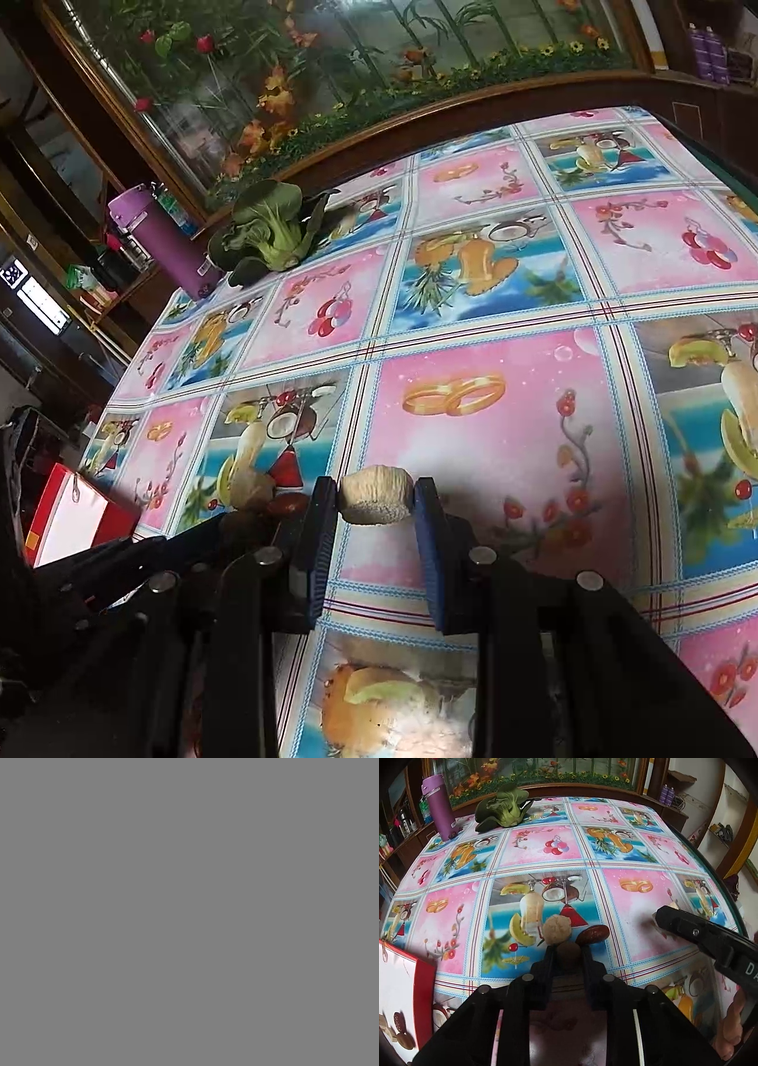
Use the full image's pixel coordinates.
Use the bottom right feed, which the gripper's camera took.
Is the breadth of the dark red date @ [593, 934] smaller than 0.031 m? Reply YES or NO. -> YES
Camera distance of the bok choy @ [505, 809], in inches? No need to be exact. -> 8 in
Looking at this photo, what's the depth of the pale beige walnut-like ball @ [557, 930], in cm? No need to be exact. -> 12 cm
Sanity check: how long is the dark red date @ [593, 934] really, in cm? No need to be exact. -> 3 cm
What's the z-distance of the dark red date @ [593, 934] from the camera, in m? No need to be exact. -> 0.11 m
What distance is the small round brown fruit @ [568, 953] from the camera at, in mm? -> 104 mm
